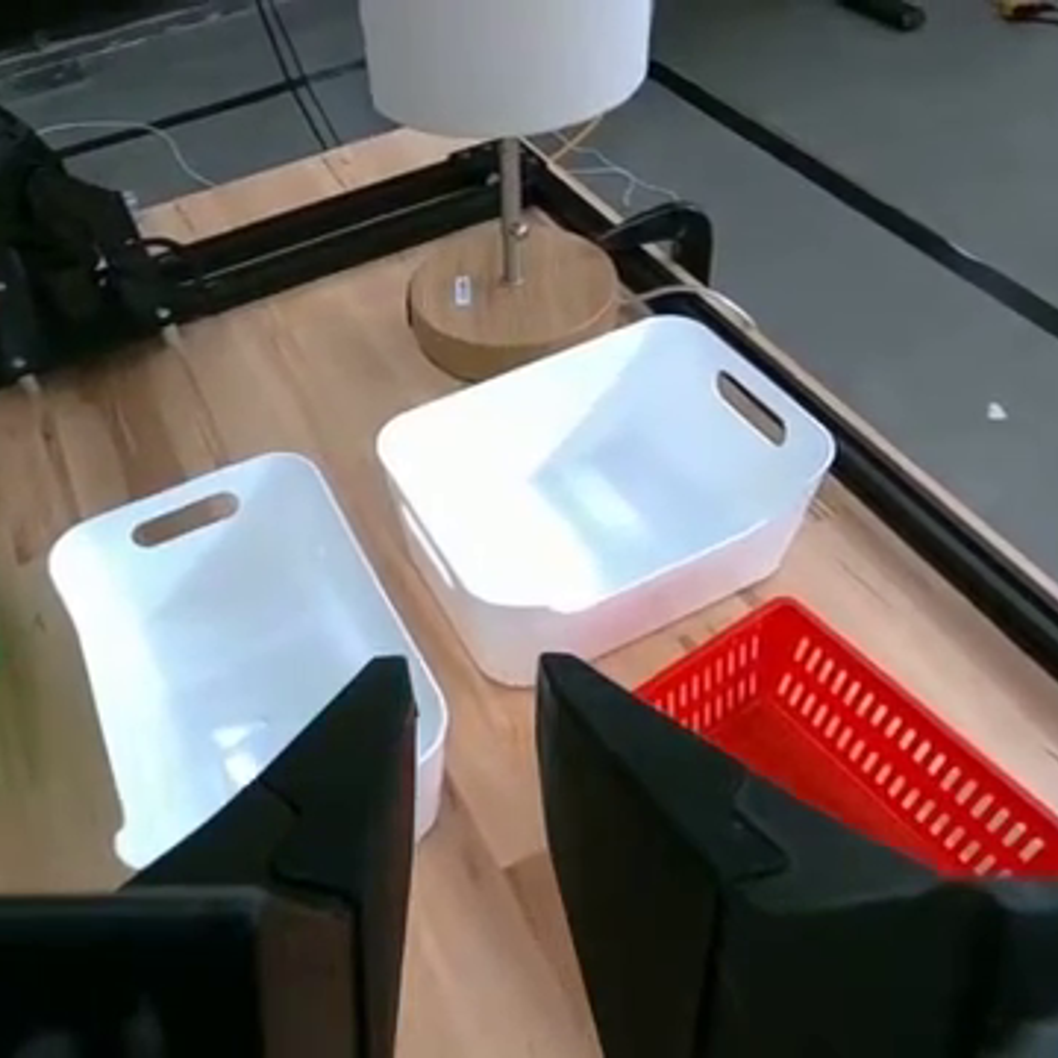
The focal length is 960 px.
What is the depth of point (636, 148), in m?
2.55
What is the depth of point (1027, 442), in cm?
172.3
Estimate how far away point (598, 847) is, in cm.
8.3
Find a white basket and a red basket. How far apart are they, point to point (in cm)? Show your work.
White basket: pixel (598, 495), depth ≈ 55.4 cm
Red basket: pixel (774, 692), depth ≈ 44.9 cm
Difference in the image plane ≈ 11.5 cm
Depth difference = 55.4 - 44.9 = 10.5 cm
Straight-line distance = √(difference in the image plane² + depth difference²) = √(11.5² + 10.5²) = 15.6 cm
